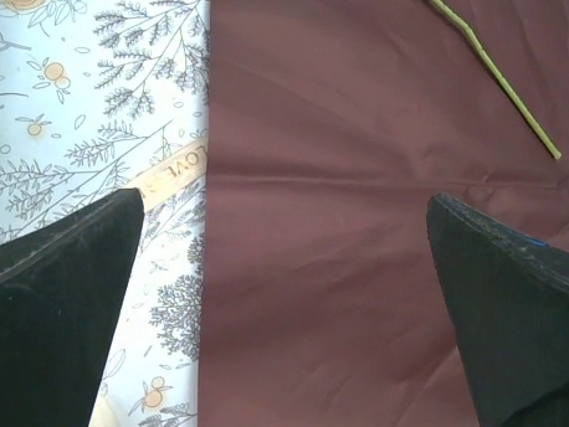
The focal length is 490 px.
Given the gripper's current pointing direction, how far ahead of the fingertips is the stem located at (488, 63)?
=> Approx. 24.4 cm.
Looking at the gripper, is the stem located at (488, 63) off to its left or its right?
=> Right.
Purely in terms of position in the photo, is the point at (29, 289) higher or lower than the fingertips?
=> Lower.
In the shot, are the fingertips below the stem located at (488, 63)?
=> Yes.
